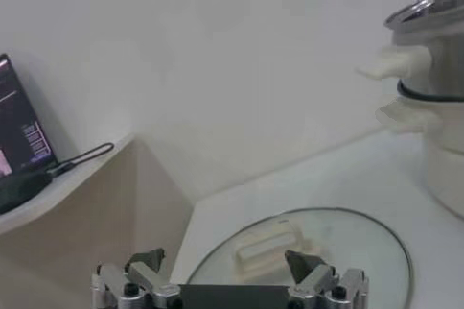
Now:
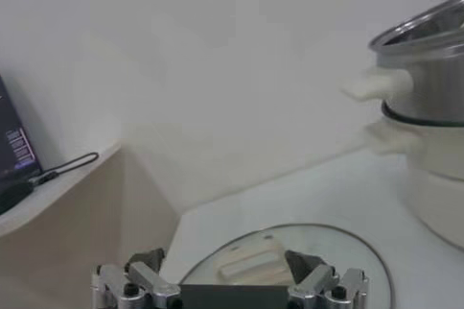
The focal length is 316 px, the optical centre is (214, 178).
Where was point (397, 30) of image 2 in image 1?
[413, 8]
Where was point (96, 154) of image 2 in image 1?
[111, 145]
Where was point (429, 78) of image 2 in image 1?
[448, 53]
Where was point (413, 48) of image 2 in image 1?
[431, 23]
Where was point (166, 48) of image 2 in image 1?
[176, 37]
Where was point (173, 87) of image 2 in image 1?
[184, 77]
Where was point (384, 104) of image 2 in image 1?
[400, 83]
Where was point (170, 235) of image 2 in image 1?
[185, 223]
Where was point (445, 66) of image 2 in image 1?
out of view
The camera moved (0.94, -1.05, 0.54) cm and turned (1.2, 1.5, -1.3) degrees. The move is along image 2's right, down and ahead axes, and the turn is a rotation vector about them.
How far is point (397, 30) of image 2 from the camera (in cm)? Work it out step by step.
Same point in image 1: (413, 8)
Lens distortion: small
Corrected for the turn = (413, 8) rotated by (-1.2, -1.5, 1.3) degrees = (403, 23)
Disparity in y = 23 - 30 = -7 px, too small to triangulate
Depth by eye: about 35.4 cm
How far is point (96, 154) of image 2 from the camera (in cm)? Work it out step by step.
Same point in image 1: (111, 145)
Lens distortion: small
Corrected for the turn = (111, 145) rotated by (-1.2, -1.5, 1.3) degrees = (103, 149)
Disparity in x = 103 - 96 = 7 px, too small to triangulate
Depth by eye: about 55.8 cm
